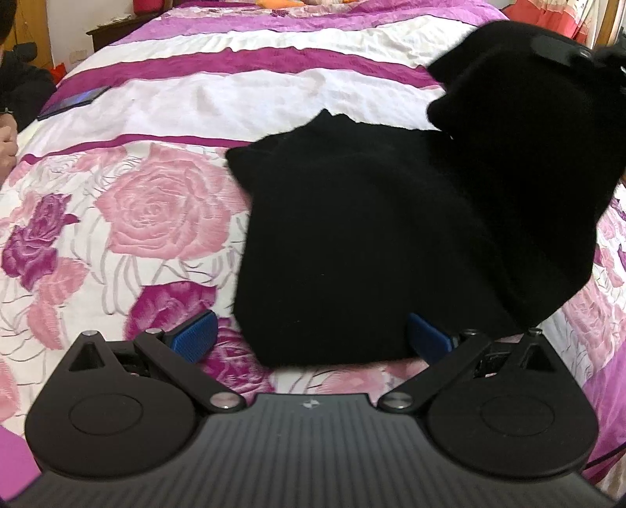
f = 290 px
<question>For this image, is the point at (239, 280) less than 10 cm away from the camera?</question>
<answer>no</answer>
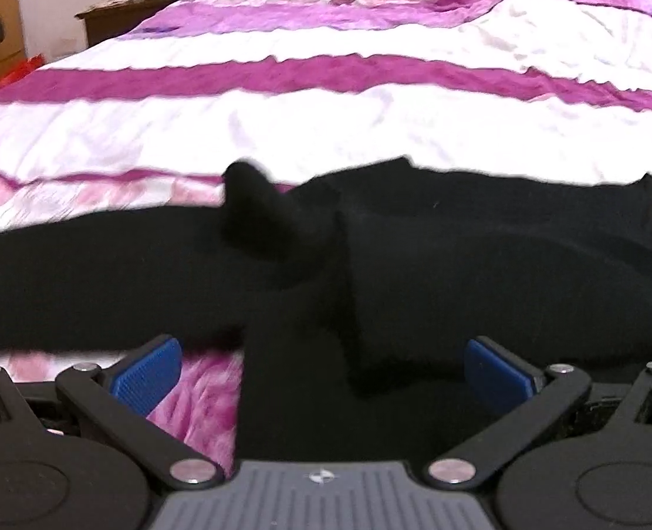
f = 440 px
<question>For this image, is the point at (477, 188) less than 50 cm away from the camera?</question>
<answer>yes</answer>
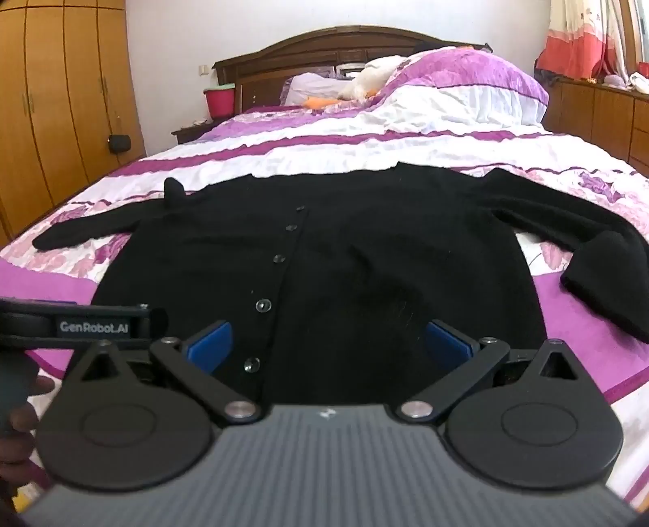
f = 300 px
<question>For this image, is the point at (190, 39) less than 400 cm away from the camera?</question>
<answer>yes</answer>
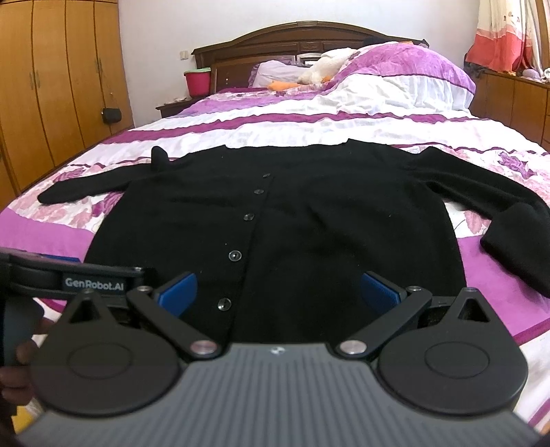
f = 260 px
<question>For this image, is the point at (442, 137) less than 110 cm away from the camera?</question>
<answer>yes</answer>
